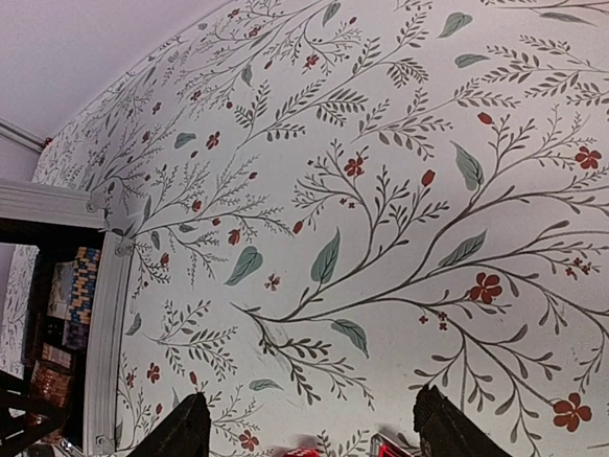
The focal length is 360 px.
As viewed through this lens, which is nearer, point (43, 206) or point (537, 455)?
point (537, 455)

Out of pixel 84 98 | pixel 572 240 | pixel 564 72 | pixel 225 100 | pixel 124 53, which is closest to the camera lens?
pixel 572 240

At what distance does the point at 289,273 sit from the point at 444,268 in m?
0.09

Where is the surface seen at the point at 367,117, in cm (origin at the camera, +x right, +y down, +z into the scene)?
(4.1, -7.2, 22.3)

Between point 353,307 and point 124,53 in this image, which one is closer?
point 353,307

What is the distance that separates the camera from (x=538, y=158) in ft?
0.52

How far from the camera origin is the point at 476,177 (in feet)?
0.57

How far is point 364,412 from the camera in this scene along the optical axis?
0.17 meters

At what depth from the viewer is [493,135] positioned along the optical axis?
0.17m

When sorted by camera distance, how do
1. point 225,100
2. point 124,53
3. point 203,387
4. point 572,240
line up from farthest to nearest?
1. point 124,53
2. point 225,100
3. point 203,387
4. point 572,240

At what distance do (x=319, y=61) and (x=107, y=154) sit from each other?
31.8 centimetres

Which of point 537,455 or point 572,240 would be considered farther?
point 572,240

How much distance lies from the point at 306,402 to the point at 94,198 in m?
0.24

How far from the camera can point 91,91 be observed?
56.3 cm

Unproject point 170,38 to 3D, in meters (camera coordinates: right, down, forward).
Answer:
(-0.204, -0.289, 0.464)

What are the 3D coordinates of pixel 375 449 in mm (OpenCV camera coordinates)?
(36, 112, 155)

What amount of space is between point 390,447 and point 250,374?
0.10m

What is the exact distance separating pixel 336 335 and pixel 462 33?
0.700ft

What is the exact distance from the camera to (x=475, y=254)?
0.535 ft

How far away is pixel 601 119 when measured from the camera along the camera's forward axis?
143 mm

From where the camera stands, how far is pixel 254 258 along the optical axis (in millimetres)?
233

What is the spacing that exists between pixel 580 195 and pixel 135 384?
0.34 meters

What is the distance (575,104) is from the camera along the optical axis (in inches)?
6.01
